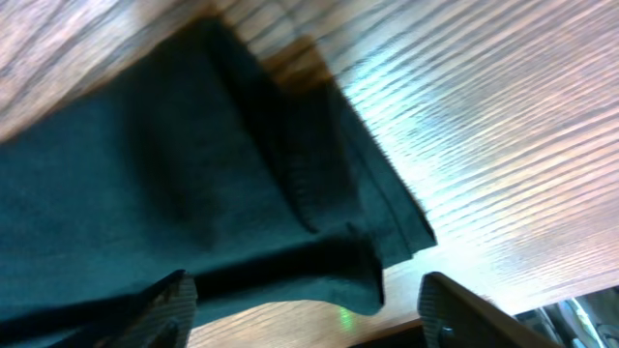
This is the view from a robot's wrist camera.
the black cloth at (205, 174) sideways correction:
Left 4.2 centimetres.
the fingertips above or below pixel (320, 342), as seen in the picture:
Above.
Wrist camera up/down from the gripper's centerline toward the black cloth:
Up.
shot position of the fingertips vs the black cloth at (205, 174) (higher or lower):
Lower.
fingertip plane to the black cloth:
4.6 centimetres.
